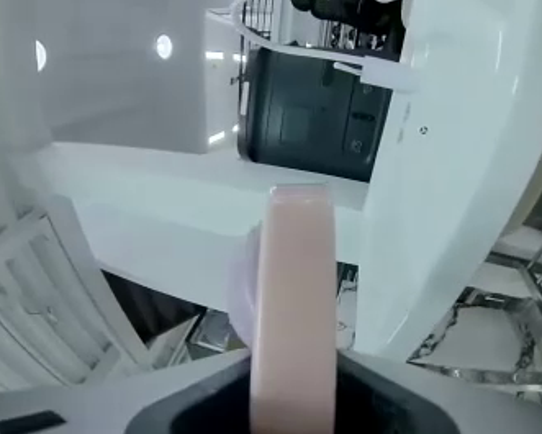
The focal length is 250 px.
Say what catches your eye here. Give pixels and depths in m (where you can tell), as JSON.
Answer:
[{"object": "soap dish", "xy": [293, 315], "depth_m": 0.079}, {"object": "sink", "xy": [483, 59]}]

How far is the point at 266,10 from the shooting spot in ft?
14.082

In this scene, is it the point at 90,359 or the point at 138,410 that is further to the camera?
the point at 90,359

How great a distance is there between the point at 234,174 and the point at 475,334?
3.563 feet

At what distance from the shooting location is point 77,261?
1667 mm

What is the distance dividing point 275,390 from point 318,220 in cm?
6.2

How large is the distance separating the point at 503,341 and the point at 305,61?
1336mm

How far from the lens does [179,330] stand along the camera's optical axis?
9.919ft

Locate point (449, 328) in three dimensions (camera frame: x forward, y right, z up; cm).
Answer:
(71.4, 65.1, -40.8)

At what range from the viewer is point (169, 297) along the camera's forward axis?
2.760m

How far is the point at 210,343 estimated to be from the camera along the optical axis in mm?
2129

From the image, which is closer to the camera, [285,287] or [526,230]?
[285,287]

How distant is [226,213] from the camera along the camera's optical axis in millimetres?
855

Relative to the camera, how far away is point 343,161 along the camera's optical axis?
92.7cm

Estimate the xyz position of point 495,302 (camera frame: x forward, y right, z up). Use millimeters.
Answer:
(754, 940, -352)

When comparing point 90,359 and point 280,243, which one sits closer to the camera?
point 280,243

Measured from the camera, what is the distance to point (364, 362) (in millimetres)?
76

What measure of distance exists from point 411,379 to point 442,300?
216 mm
